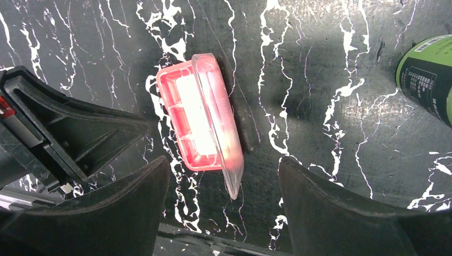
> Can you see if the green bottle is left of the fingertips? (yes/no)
no
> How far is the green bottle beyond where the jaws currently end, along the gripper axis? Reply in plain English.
In the pointing direction, the distance still to close between the jaws and the green bottle is 3.0 centimetres.
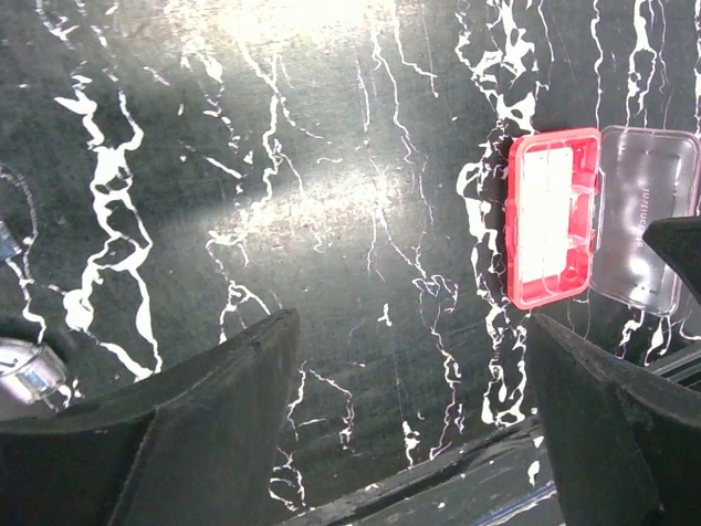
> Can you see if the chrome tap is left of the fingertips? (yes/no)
yes
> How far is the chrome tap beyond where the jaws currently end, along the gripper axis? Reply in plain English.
In the pointing direction, the distance still to close between the jaws and the chrome tap is 1.8 centimetres.
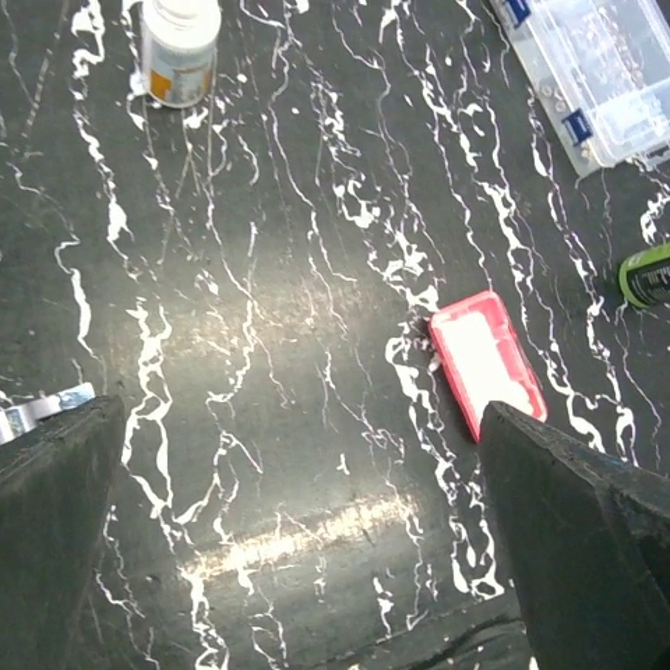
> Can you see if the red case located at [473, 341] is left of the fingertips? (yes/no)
no
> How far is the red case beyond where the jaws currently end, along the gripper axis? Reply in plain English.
In the pointing direction, the distance still to close between the jaws and the red case is 23.3 centimetres.
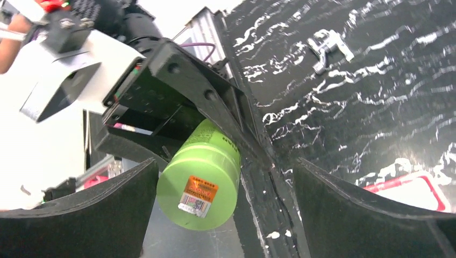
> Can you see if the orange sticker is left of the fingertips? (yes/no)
yes
